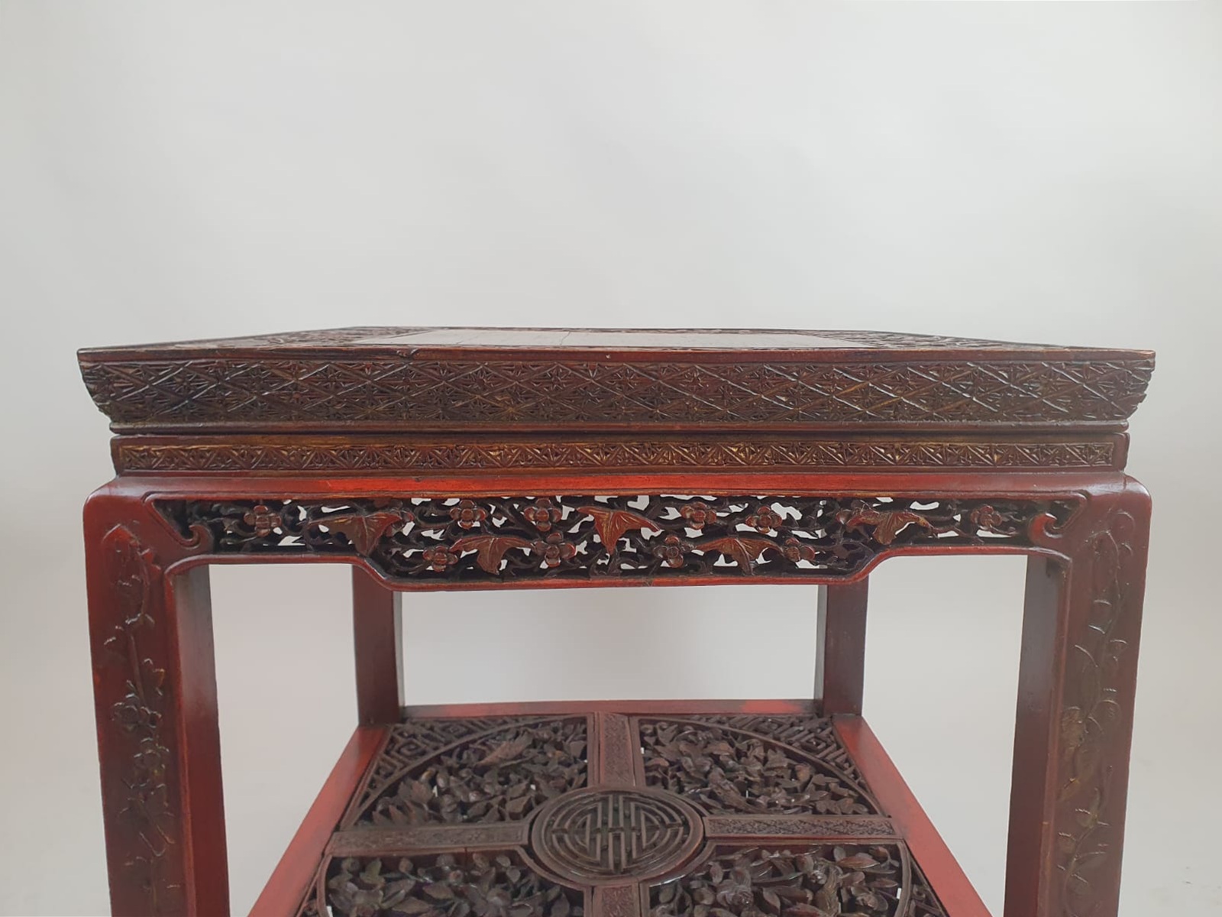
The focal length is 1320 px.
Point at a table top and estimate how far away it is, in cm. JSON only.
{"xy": [608, 379], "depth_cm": 57.8}
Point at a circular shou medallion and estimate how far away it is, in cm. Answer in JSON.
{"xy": [615, 835], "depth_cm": 76.9}
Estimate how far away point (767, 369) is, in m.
0.579
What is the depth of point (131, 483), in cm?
58.3
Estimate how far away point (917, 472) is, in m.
0.600
